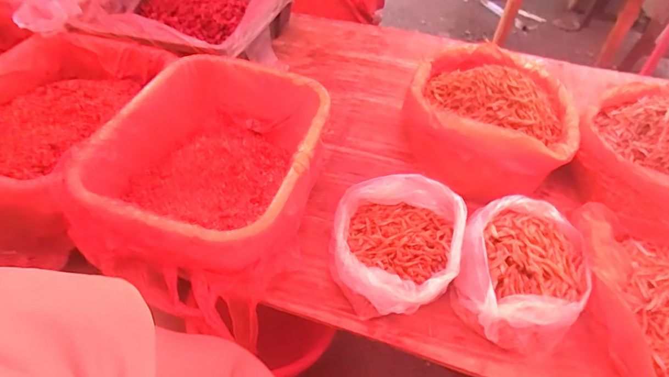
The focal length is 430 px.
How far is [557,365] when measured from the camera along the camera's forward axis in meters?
0.57

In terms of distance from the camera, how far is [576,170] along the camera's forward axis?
2.496ft

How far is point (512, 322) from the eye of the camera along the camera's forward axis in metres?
0.55

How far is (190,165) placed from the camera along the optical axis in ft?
2.37

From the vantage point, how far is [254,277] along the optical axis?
62.0 cm

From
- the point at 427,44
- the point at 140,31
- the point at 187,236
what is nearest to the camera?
the point at 187,236

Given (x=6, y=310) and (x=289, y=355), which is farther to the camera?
(x=289, y=355)

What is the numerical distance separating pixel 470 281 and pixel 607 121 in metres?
0.46

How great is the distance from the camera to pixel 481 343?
591 mm

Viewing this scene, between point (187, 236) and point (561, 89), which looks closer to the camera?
point (187, 236)

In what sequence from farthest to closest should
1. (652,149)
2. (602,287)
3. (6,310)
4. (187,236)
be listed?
(652,149) → (602,287) → (187,236) → (6,310)

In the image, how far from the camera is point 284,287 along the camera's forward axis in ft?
2.04

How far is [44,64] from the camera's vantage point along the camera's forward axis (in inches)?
33.48

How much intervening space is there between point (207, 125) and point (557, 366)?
2.383 ft

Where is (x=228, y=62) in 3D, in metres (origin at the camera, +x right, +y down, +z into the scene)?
(-0.199, -0.236, 0.795)

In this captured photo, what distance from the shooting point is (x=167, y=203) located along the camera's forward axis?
0.67 m

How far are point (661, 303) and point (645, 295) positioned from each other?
0.02 m

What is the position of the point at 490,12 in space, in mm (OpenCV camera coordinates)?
(835, -941, 2279)

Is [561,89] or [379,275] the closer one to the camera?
[379,275]

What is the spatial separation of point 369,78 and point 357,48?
0.13 meters

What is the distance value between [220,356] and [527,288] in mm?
430

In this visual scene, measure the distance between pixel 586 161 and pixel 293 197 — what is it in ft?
1.73

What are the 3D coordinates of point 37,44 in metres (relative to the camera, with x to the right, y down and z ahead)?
(-0.590, -0.286, 0.845)
